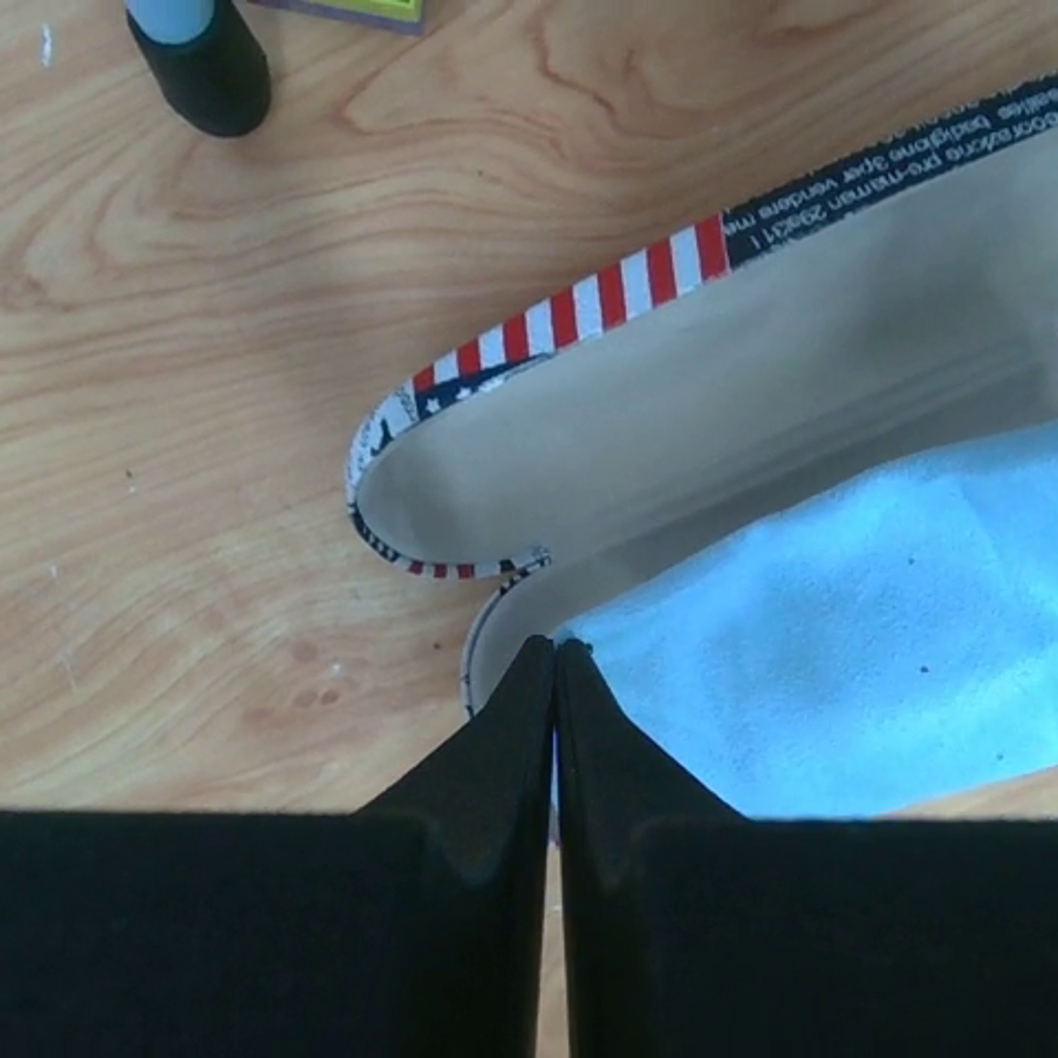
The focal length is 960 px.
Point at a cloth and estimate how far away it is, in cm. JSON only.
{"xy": [988, 618], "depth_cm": 15.0}
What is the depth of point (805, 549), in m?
0.156
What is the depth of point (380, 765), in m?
0.214
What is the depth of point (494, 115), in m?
0.185
